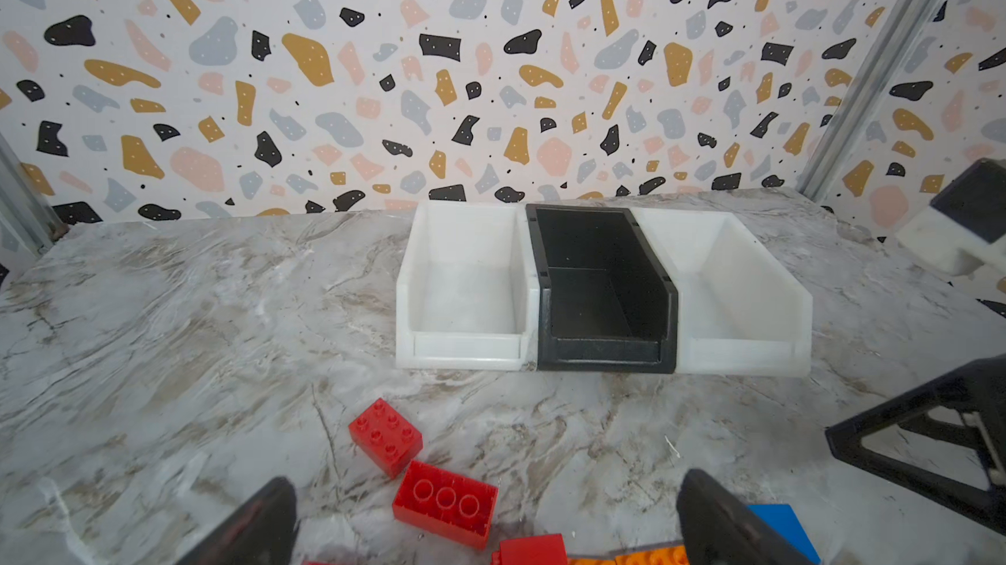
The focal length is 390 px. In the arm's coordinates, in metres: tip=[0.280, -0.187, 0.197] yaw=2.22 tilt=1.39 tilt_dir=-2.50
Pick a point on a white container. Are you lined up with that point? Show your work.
White container: at (467, 281)
Spot straight below the gripper: below the picture
Error right in the picture ≈ -0.004 m
Error up in the picture ≈ 0.318 m
Picture right, in the arm's axes = (cos(yaw), sin(yaw)) = (cos(2.22), sin(2.22)) = (-0.605, 0.797)
Picture up, in the arm's axes = (-sin(yaw), cos(yaw)) = (-0.797, -0.605)
Move = error right × picture right + error up × picture up = -0.004 × (-0.605, 0.797) + 0.318 × (-0.797, -0.605) = (-0.251, -0.196) m
Target = tip + move = (0.280, -0.187) + (-0.251, -0.196) = (0.029, -0.383) m
Distance to move = √((-0.251)² + (-0.196)²) = 0.318 m
Lined up (within 0.02 m)? 0.318 ≥ 0.02, so no
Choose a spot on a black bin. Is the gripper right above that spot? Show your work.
Black bin: at (606, 285)
Spot straight below the gripper: below the picture
Error right in the picture ≈ 0.160 m
Error up in the picture ≈ 0.315 m
Picture right, in the arm's axes = (cos(yaw), sin(yaw)) = (cos(2.22), sin(2.22)) = (-0.605, 0.797)
Picture up, in the arm's axes = (-sin(yaw), cos(yaw)) = (-0.797, -0.605)
Move = error right × picture right + error up × picture up = 0.160 × (-0.605, 0.797) + 0.315 × (-0.797, -0.605) = (-0.348, -0.063) m
Target = tip + move = (0.280, -0.187) + (-0.348, -0.063) = (-0.068, -0.250) m
Distance to move = √((-0.348)² + (-0.063)²) = 0.354 m
Lined up (within 0.02 m)? 0.354 ≥ 0.02, so no
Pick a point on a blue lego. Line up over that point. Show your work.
Blue lego: at (775, 509)
Spot straight below the gripper: below the picture
Error right in the picture ≈ 0.216 m
Error up in the picture ≈ 0.077 m
Picture right, in the arm's axes = (cos(yaw), sin(yaw)) = (cos(2.22), sin(2.22)) = (-0.605, 0.797)
Picture up, in the arm's axes = (-sin(yaw), cos(yaw)) = (-0.797, -0.605)
Move = error right × picture right + error up × picture up = 0.216 × (-0.605, 0.797) + 0.077 × (-0.797, -0.605) = (-0.192, 0.126) m
Target = tip + move = (0.280, -0.187) + (-0.192, 0.126) = (0.088, -0.061) m
Distance to move = √((-0.192)² + 0.126²) = 0.230 m
Lined up to begin with (within 0.02 m)? 0.230 ≥ 0.02, so no
